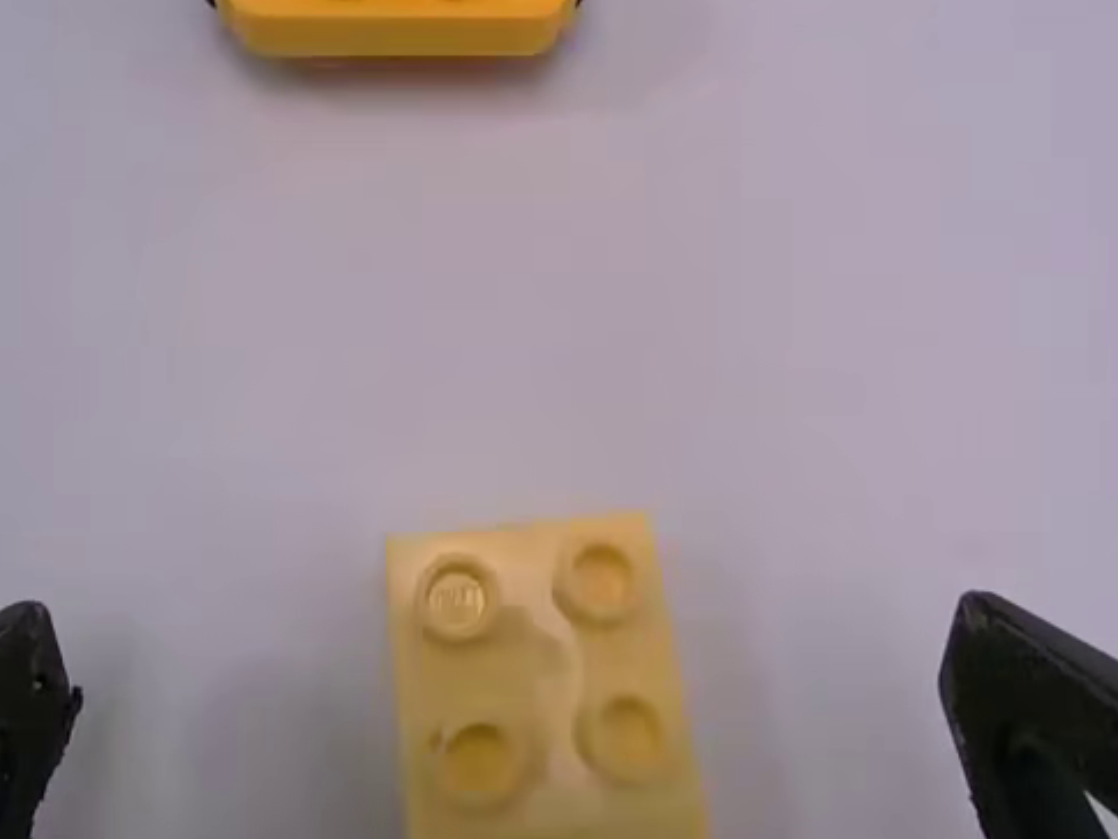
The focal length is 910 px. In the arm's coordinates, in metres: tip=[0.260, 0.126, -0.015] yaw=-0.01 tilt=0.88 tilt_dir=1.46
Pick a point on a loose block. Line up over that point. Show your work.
Loose block: at (543, 692)
Spot straight below the gripper: (501, 655)
Error right in the picture ≈ 0.005 m
Error up in the picture ≈ -0.004 m
Picture right, in the arm's axes = (cos(yaw), sin(yaw)) = (cos(-0.01), sin(-0.01)) = (1.000, -0.010)
Picture up, in the arm's axes = (-sin(yaw), cos(yaw)) = (0.010, 1.000)
Move = error right × picture right + error up × picture up = 0.005 × (1.000, -0.010) + (-0.004) × (0.010, 1.000) = (0.005, -0.004) m
New position = tip + move = (0.260, 0.126) + (0.005, -0.004) = (0.265, 0.122) m
Length of the move = √(0.005² + (-0.004)²) = 0.006 m
Lined up before the move (within 0.02 m)? 0.006 < 0.02, so yes
